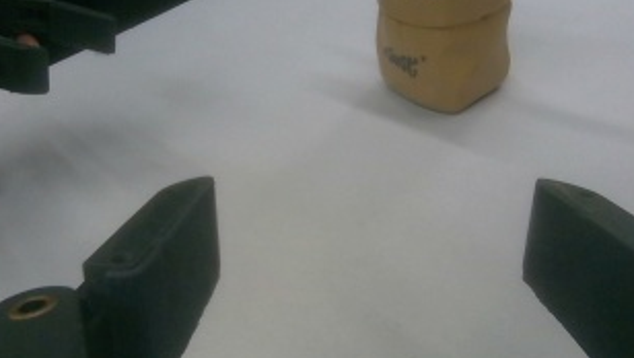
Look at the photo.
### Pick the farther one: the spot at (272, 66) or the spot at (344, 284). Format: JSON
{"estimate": "spot at (272, 66)"}

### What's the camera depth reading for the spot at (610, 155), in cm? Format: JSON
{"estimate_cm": 22}

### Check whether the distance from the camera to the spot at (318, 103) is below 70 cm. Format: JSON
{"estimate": true}

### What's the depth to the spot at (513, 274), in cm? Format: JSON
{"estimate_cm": 19}

